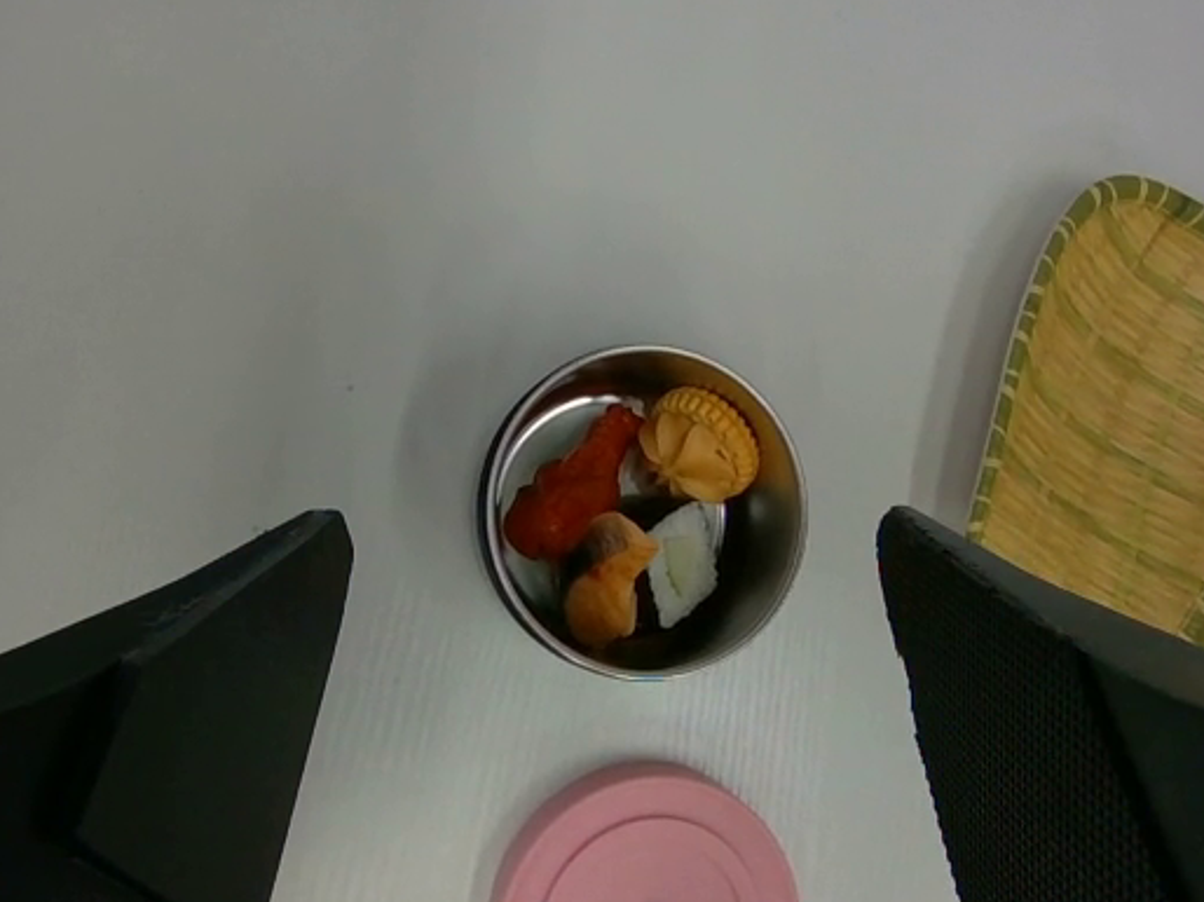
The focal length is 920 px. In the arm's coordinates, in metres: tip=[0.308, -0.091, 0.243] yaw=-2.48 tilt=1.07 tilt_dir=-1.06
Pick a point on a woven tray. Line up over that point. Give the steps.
Woven tray: pixel (1167, 366)
Where the gripper would land: (463, 562)
Offset right in the picture ≈ 0.344 m
Offset up in the picture ≈ 0.096 m
Picture right, in the arm's axes = (cos(yaw), sin(yaw)) = (cos(-2.48), sin(-2.48)) = (-0.789, -0.614)
Picture up, in the arm's axes = (-sin(yaw), cos(yaw)) = (0.614, -0.789)
Move = offset right * picture right + offset up * picture up = 0.344 * (-0.789, -0.614) + 0.096 * (0.614, -0.789) = (-0.212, -0.287) m
Goal = tip + move = (0.308, -0.091) + (-0.212, -0.287) = (0.096, -0.378) m
Length of the move = sqrt((-0.212)^2 + (-0.287)^2) = 0.357 m
Already lined up (within 0.02 m)? 0.357 >= 0.02, so no
